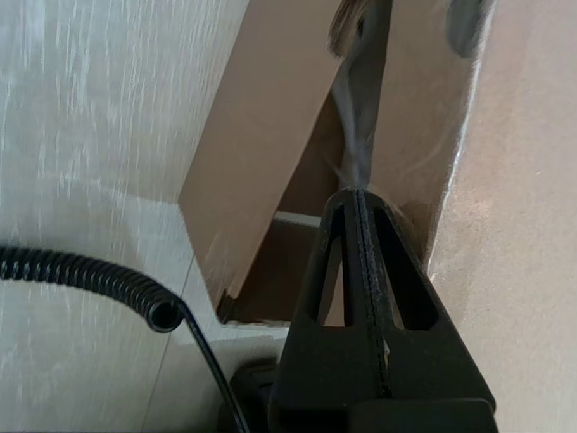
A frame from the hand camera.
How far does pixel 174,44 lie from the point of view of this shot, in cm? Answer in JSON.
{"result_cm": 28.3}

Pixel 16,153: more than 40 cm from the lens or not? Answer in JSON.
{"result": false}

From the camera, how far is pixel 4,125, in cm? Answer in JSON.
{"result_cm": 27.2}

What distance is pixel 39,37 from the camera at, in cm? Answer in JSON.
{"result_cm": 26.2}

Estimate depth: pixel 1,63. [cm] Answer in JSON.
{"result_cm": 25.9}

Can you tell how far pixel 64,148 is from the camera, in cm? Answer in JSON.
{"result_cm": 27.7}

